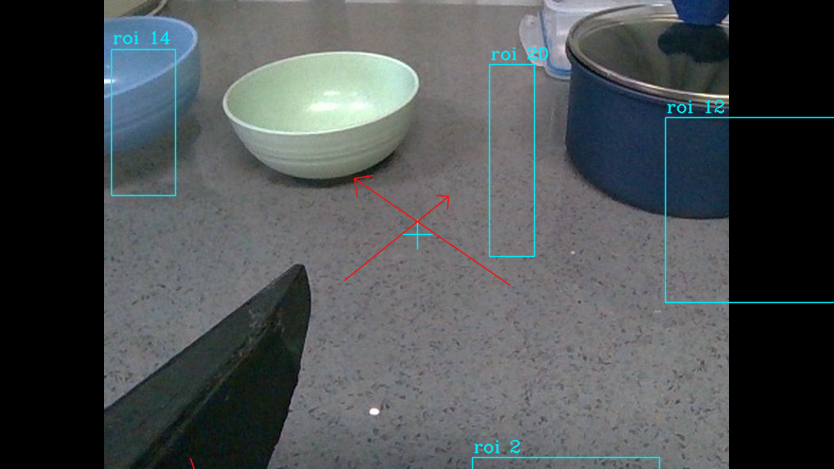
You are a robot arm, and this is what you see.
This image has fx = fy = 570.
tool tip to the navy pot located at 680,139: 25.6 cm
